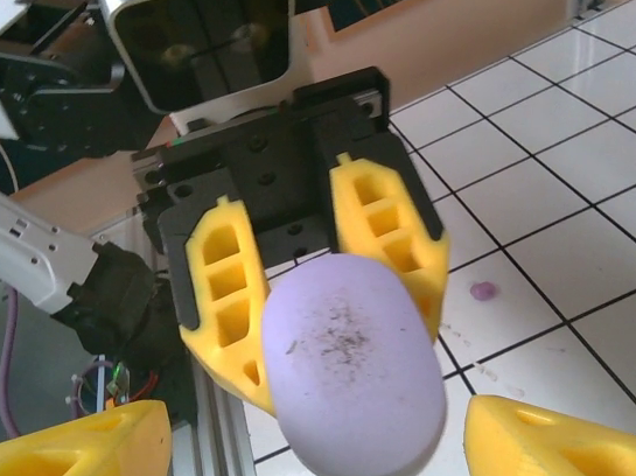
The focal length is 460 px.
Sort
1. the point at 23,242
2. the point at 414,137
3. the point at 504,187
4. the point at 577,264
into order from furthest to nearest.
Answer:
the point at 414,137 > the point at 504,187 > the point at 577,264 > the point at 23,242

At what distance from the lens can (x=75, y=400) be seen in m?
0.503

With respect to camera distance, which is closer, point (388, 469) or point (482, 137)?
point (388, 469)

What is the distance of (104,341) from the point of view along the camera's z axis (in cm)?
41.6

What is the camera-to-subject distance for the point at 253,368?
122mm

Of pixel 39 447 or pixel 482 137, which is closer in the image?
pixel 39 447

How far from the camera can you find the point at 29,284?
372 millimetres

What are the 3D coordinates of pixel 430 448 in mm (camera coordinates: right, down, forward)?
(23, 44, 95)

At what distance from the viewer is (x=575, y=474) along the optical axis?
6.1 cm

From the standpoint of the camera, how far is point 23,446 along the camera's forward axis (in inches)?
2.71

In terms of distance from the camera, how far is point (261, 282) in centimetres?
13.1

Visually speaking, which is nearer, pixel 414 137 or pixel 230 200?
pixel 230 200

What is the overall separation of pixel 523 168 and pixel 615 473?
0.512 m

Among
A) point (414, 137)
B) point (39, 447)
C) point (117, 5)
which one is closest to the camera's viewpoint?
point (39, 447)

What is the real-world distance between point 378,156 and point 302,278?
49 mm

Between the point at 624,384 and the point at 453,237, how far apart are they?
8.07 inches

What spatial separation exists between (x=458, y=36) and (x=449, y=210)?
0.358 metres

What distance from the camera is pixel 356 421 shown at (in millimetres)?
96

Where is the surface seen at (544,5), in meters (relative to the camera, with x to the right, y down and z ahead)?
(0.358, -0.368, 0.743)

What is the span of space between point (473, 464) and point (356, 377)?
0.093 ft

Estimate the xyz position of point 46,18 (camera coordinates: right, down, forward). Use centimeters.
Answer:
(-13.6, -11.0, 22.9)

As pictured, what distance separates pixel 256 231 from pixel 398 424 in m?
0.097

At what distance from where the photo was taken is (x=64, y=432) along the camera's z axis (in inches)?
2.90
